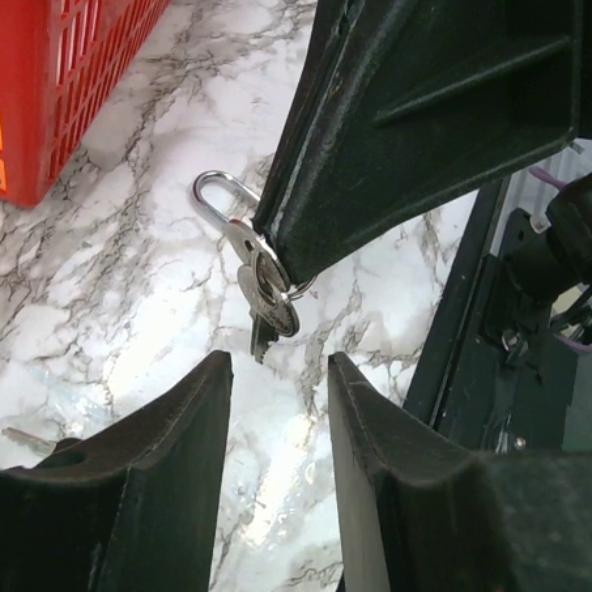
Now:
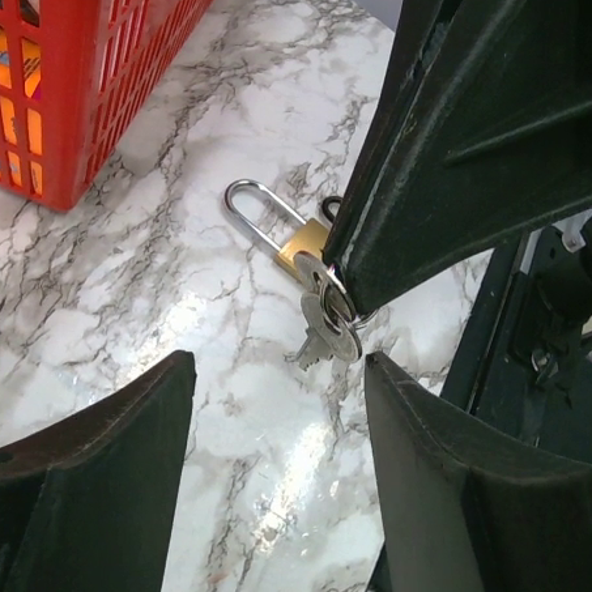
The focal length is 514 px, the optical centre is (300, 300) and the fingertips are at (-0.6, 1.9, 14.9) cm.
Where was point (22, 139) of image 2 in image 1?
out of view
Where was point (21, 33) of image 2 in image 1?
out of view
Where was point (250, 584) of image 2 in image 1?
[228, 568]
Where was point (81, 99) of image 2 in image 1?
[39, 93]
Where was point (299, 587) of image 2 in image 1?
[278, 568]
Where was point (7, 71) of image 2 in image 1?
out of view
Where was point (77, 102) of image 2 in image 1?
[35, 95]
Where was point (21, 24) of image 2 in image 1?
out of view
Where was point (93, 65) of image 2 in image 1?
[48, 58]
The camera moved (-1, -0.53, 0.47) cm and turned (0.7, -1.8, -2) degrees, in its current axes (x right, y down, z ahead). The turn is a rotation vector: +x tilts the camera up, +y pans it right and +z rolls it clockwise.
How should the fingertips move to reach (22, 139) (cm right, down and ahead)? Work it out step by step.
Match in image 1: out of view, so can't triangulate
Depth by eye ≈ 29.6 cm
Right of the camera ≈ -16.2 cm
Down from the camera ≈ -9.4 cm
From the fingertips = (right, down, depth) - fingertips = (-16.2, -9.4, 29.6) - (-0.6, 1.9, 14.9) = (-15.6, -11.3, 14.7) cm
Between the fingers? no
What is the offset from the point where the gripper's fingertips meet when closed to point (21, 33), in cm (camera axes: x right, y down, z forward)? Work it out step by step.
Match in image 1: out of view, so can't triangulate
Depth by eye ≈ 22.6 cm
Right of the camera ≈ -12.4 cm
Down from the camera ≈ -11.9 cm
From the fingertips = (right, down, depth) - fingertips = (-12.4, -11.9, 22.6) - (-0.6, 1.9, 14.9) = (-11.8, -13.8, 7.7) cm
Between the fingers? no
